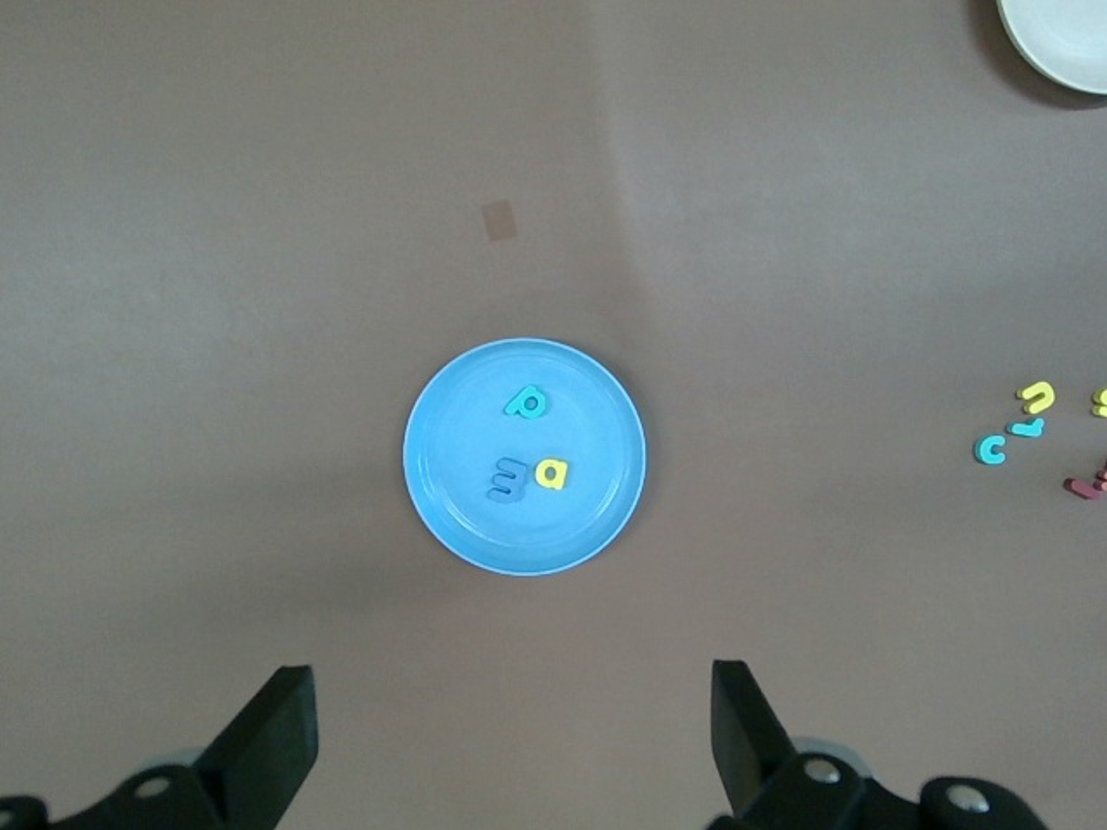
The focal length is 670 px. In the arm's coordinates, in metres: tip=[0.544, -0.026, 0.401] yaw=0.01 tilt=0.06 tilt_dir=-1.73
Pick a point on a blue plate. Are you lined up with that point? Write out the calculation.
Blue plate: at (524, 441)
Spot straight below the gripper: (552, 424)
Gap right in the picture ≈ -0.022 m
Gap up in the picture ≈ -0.014 m
Picture right, in the arm's axes = (cos(yaw), sin(yaw)) = (cos(0.01), sin(0.01)) = (1.000, 0.010)
Picture up, in the arm's axes = (-sin(yaw), cos(yaw)) = (-0.010, 1.000)
Move = gap right * picture right + gap up * picture up = -0.022 * (1.000, 0.010) + (-0.014) * (-0.010, 1.000) = (-0.022, -0.014) m
Goal = tip + move = (0.544, -0.026) + (-0.022, -0.014) = (0.522, -0.040) m
Length of the move = sqrt((-0.022)^2 + (-0.014)^2) = 0.026 m
Lined up (within 0.02 m)? 0.026 >= 0.02, so no
